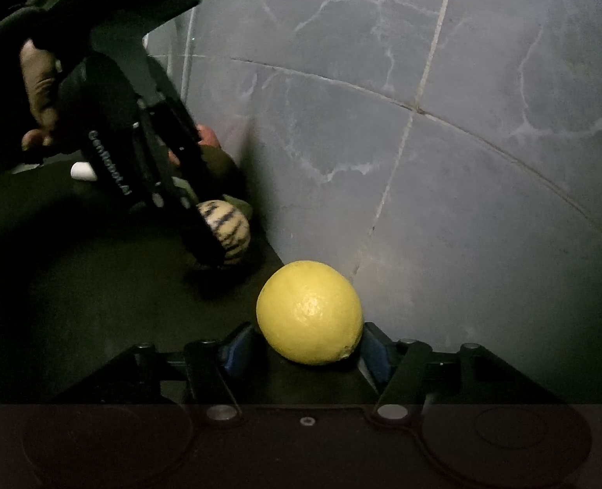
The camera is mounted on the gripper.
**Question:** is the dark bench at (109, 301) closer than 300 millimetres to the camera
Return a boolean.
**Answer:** True

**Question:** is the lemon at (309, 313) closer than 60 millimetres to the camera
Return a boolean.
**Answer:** False

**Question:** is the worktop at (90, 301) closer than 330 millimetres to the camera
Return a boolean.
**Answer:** True

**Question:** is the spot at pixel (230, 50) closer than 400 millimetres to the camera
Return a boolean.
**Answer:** True

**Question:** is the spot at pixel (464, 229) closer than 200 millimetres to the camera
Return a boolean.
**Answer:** True

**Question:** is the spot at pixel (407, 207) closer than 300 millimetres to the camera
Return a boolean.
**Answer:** True

